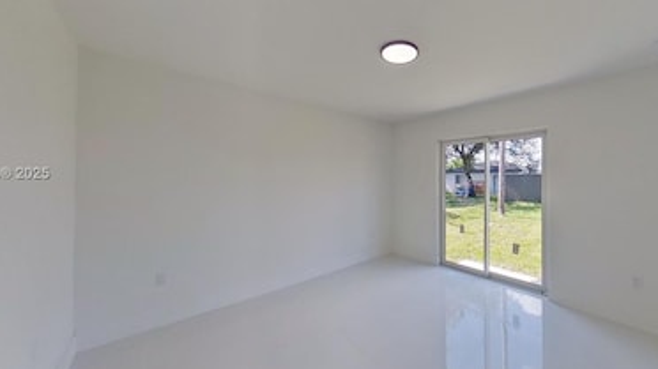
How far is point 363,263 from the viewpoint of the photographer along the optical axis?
16.8 feet

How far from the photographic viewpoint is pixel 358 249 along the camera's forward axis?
16.8 feet

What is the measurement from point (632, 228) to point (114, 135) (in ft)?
14.9

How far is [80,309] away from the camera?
300cm

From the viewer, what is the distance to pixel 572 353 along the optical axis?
230cm

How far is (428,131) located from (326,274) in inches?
98.8

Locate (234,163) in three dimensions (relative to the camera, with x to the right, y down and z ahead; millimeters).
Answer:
(-884, -234, 3820)

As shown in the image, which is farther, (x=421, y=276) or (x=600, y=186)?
(x=421, y=276)

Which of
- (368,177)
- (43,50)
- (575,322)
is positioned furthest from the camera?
(368,177)

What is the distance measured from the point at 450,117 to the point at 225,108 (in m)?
2.85

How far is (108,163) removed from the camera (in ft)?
10.2

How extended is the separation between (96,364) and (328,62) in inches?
109

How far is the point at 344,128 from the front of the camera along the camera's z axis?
4844mm

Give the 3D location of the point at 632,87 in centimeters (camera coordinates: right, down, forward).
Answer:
(277, -88, 256)

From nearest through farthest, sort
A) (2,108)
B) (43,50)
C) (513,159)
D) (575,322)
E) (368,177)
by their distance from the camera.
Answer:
(2,108) < (43,50) < (575,322) < (513,159) < (368,177)

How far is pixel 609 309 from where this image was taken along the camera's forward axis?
2.78 meters

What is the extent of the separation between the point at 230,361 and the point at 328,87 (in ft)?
8.41

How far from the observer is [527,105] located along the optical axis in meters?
3.46

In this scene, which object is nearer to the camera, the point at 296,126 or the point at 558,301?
the point at 558,301

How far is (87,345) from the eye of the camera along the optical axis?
3.02m

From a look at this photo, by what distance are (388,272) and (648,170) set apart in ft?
10.3

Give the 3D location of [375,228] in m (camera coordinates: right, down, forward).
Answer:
(0.86, 0.69, 5.33)

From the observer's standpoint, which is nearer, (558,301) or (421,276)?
(558,301)
